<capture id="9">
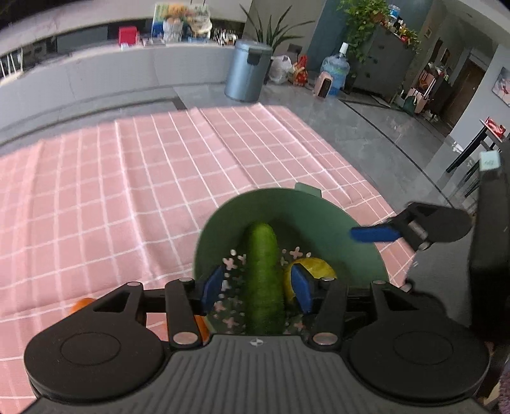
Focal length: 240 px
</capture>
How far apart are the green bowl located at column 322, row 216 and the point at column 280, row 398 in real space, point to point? 24.6 cm.
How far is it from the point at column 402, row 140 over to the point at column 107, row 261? 242.1 cm.
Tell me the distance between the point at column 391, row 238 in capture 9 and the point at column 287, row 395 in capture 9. 18.1 cm.
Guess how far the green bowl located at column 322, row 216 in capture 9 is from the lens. 27.4 cm.
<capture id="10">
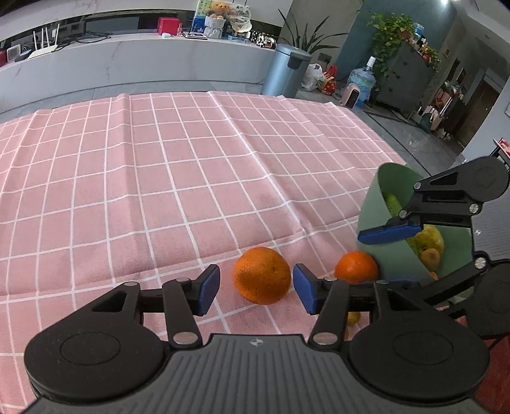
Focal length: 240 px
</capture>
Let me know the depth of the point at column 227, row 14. 122.6 cm.
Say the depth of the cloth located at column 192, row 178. 26.4 cm.
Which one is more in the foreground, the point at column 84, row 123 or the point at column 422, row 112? The point at column 84, row 123.
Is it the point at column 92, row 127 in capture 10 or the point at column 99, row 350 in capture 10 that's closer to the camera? The point at column 99, row 350 in capture 10.
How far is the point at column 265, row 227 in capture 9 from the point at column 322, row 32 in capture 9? 247.1 cm.
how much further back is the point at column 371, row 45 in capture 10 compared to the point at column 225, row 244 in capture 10 168.3 cm.
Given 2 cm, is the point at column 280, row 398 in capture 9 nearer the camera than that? No.
